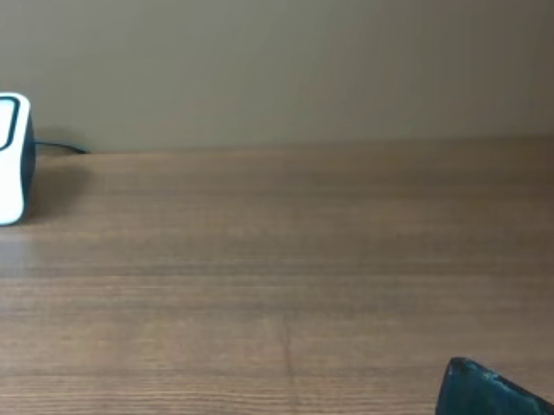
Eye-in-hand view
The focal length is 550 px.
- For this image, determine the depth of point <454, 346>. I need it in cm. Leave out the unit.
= 37.3
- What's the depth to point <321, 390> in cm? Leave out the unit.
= 33.0
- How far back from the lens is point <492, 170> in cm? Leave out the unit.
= 60.2
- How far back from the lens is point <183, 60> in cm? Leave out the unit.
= 57.1
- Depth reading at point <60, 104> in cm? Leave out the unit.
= 57.1
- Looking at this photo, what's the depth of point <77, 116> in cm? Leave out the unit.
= 58.1
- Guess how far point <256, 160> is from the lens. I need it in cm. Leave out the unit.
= 60.2
